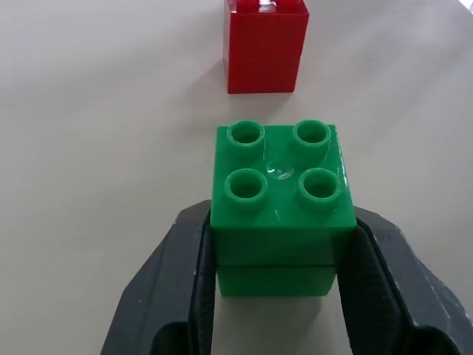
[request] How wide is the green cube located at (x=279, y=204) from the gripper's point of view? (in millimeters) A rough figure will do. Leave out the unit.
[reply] 29
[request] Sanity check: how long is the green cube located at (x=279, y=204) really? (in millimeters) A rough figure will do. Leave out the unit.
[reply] 44
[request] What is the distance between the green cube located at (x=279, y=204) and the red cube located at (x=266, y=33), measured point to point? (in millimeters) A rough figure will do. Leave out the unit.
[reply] 92
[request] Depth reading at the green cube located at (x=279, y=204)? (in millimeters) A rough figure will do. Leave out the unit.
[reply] 77
